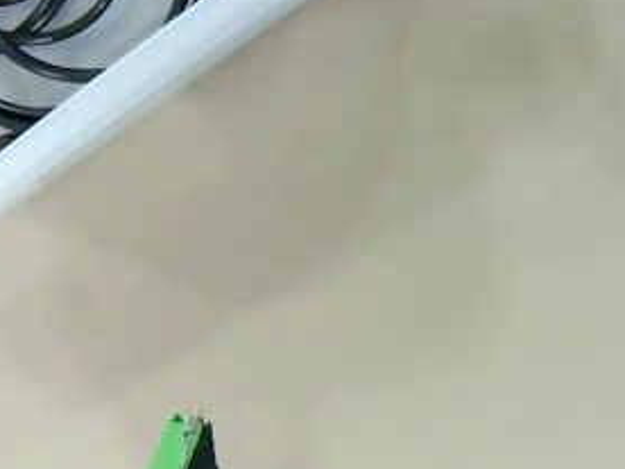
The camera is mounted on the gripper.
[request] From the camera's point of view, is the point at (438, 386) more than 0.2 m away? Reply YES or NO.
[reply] YES
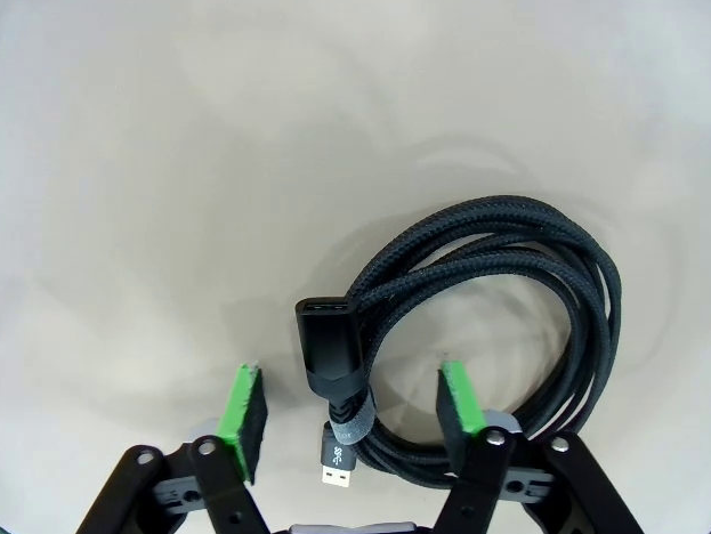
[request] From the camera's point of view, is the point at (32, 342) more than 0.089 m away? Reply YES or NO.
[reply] YES
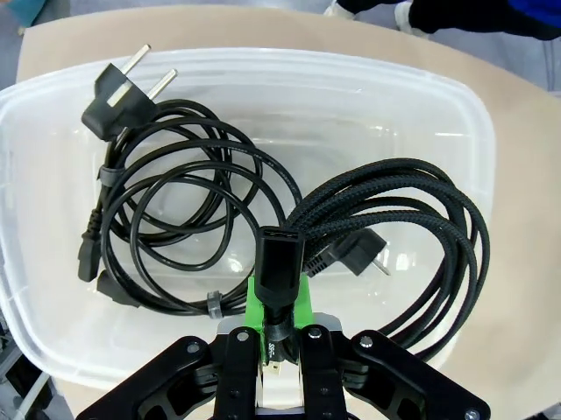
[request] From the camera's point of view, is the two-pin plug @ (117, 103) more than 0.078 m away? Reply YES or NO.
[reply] YES
